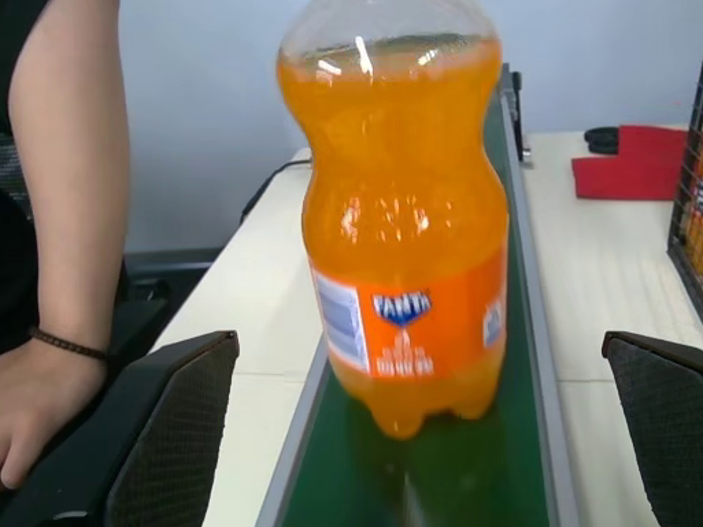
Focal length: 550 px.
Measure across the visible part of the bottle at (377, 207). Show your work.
Actual span ~ 6.2 cm
Endpoints: (303, 219), (504, 188)
Apparent span = sqrt((504 - 303)**2 + (219 - 188)**2) = 203 px
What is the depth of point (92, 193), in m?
0.42
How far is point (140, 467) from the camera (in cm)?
6.2
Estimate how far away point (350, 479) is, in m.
0.17
